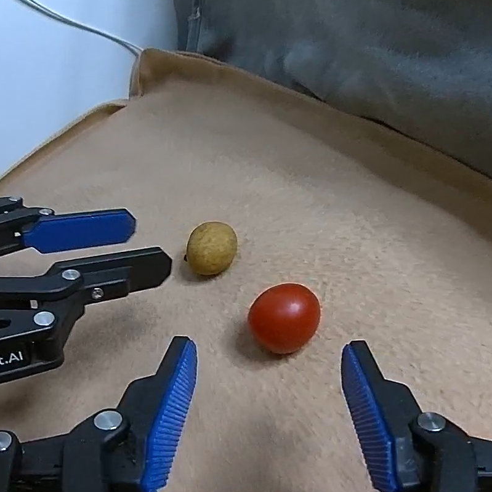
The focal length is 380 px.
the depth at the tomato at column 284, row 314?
160 mm
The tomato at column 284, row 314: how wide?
32 mm
